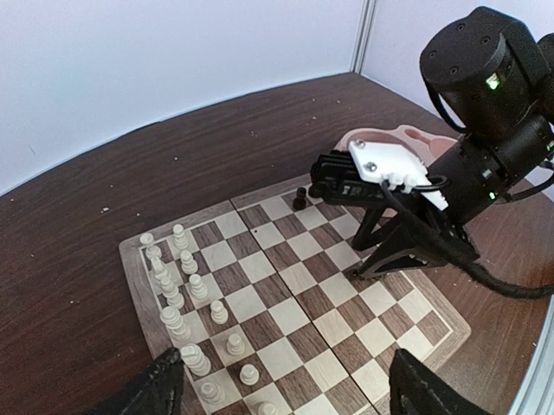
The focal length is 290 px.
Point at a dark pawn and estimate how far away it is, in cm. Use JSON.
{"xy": [299, 203], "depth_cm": 34.5}
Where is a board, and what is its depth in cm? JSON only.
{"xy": [322, 333], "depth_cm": 24.9}
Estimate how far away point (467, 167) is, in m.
0.182
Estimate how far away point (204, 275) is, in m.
0.278
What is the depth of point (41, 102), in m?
0.346
